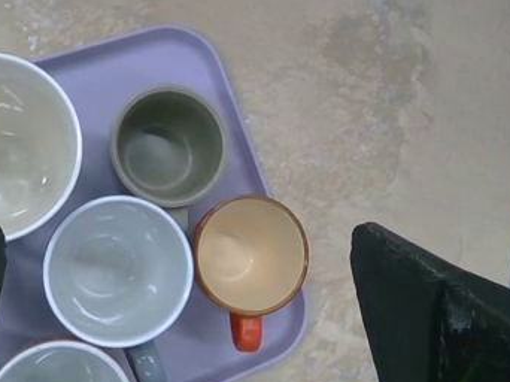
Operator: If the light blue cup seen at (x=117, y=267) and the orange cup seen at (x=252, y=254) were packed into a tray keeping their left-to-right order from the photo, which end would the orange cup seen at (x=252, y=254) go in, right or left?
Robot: Right.
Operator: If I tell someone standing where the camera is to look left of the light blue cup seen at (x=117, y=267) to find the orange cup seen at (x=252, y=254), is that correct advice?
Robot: No.
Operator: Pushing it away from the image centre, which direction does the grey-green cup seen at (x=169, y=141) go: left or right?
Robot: Left.
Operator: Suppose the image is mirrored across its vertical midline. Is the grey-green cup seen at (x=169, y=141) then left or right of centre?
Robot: Right.
